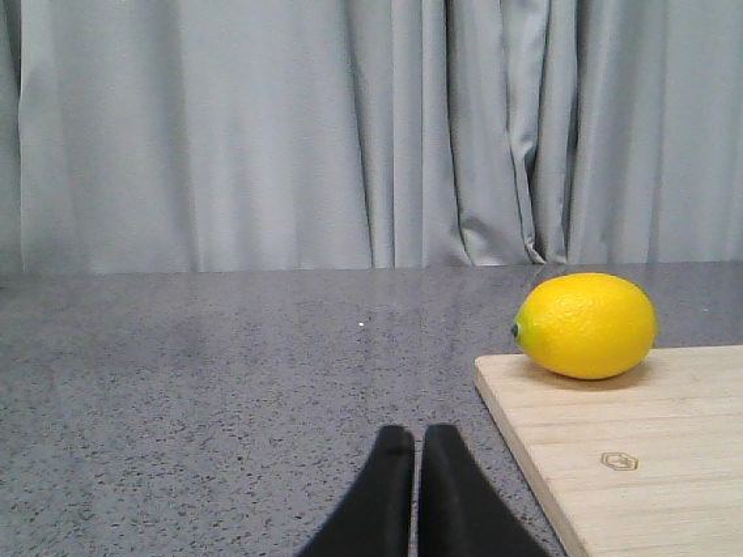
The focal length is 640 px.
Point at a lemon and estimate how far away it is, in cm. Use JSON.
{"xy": [585, 326], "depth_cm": 36.8}
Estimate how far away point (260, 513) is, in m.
0.30
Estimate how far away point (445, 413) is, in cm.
39.6
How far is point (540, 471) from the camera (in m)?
0.30
